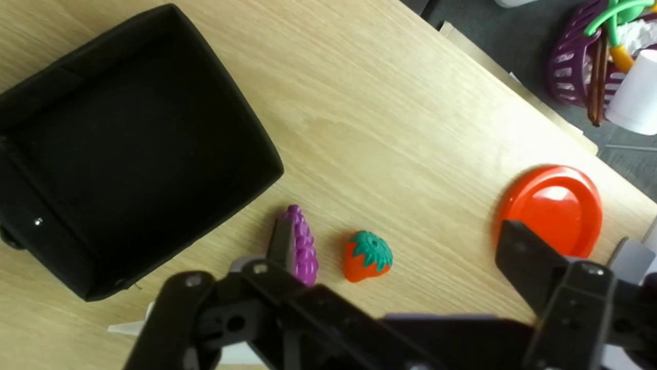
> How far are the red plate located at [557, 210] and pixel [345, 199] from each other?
They're about 249 millimeters apart.
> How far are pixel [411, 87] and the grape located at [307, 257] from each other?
They're about 184 millimeters apart.
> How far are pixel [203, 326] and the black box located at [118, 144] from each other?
They're about 250 millimeters apart.
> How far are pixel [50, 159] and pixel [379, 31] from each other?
They're about 285 millimeters apart.
